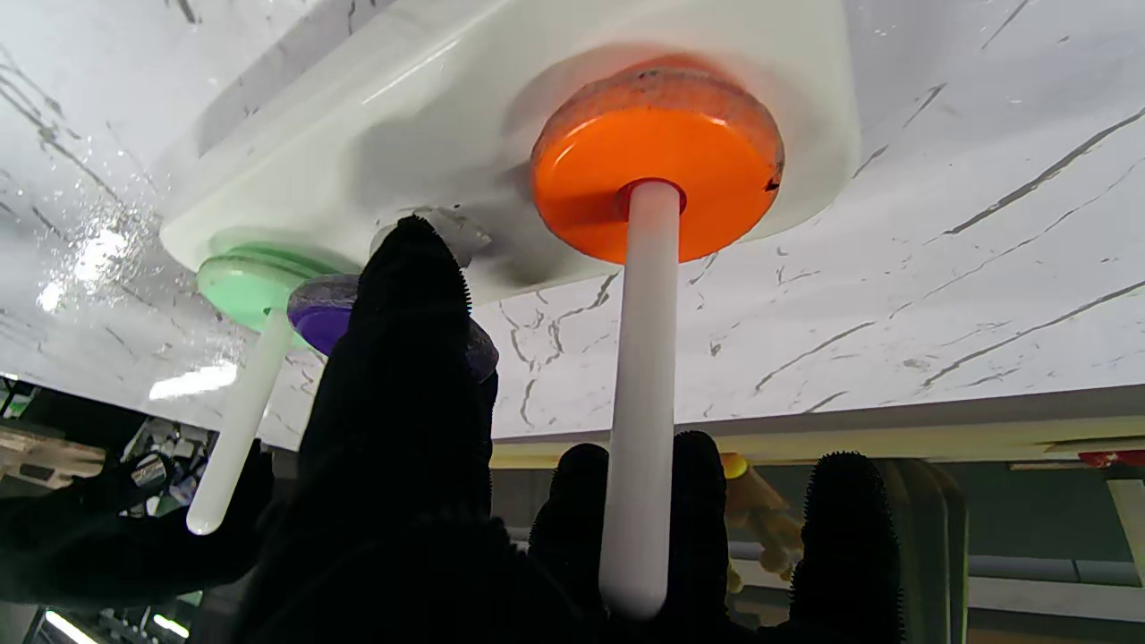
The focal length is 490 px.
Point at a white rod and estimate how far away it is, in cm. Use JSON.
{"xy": [248, 394], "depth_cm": 16.6}
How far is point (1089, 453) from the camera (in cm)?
41.8
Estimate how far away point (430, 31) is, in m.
0.091
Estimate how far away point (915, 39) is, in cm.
11.1
